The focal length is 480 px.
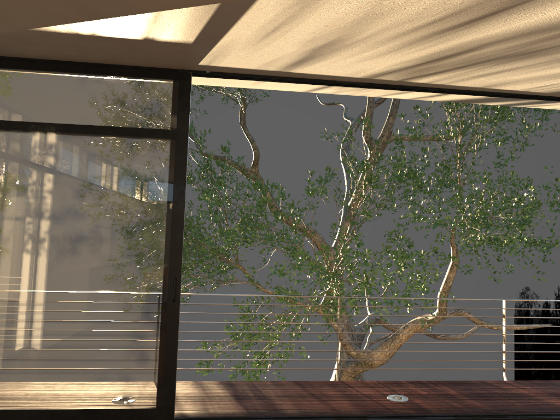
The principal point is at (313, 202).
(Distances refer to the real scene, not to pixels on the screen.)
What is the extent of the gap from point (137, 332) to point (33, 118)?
1651 mm

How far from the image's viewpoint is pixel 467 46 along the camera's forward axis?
2.48m

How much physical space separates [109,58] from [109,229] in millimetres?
1167

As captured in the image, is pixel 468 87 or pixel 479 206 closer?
pixel 468 87

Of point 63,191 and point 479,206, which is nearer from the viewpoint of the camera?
point 63,191

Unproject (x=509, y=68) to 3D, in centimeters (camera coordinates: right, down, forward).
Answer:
(119, -82, 294)

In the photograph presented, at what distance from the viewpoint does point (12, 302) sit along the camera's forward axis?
3256mm

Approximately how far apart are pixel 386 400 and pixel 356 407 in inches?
12.9

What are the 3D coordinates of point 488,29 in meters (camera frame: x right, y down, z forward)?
(0.79, -0.78, 2.18)

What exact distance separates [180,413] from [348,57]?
273 cm

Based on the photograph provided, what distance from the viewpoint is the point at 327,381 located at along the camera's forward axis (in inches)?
174

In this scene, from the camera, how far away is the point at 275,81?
3667 millimetres

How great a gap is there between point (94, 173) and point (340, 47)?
6.40ft

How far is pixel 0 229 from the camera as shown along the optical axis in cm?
328

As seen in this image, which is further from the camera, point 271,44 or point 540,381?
point 540,381

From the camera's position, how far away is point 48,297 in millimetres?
3285

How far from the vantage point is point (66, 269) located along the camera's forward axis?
10.9 feet

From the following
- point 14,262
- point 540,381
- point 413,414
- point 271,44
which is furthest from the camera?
point 540,381

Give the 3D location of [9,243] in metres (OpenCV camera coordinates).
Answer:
(-2.07, 0.27, 3.28)

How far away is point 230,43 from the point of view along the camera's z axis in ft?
8.78

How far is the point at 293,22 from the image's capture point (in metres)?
2.22

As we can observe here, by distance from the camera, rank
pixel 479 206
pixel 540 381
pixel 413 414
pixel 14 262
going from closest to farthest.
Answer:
pixel 14 262
pixel 413 414
pixel 540 381
pixel 479 206

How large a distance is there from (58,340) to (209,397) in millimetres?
1254
